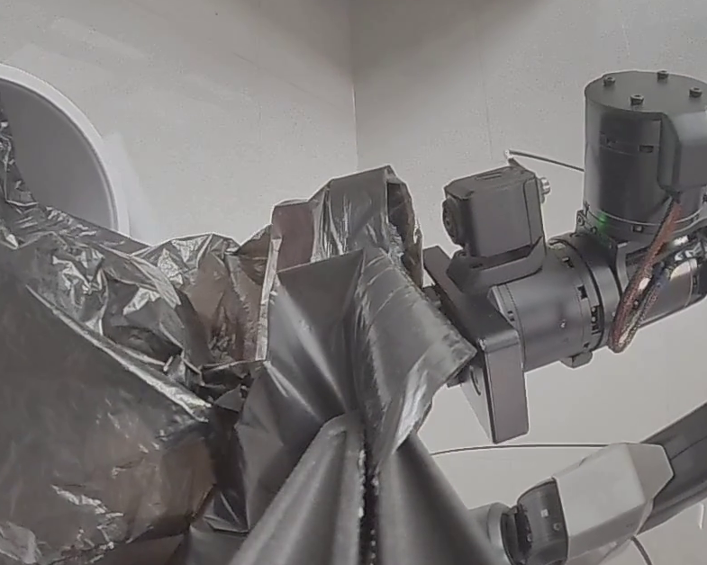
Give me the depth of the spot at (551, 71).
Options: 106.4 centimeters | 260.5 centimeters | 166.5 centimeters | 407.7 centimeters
106.4 centimeters
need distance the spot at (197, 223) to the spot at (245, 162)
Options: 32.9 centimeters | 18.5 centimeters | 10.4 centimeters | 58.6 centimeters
18.5 centimeters
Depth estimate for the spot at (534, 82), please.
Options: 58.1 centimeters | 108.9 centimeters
108.9 centimeters
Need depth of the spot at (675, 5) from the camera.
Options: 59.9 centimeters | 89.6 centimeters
89.6 centimeters
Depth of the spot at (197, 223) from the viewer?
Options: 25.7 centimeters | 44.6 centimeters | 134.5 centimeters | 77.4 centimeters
77.4 centimeters
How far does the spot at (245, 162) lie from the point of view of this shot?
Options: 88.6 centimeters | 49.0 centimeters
88.6 centimeters
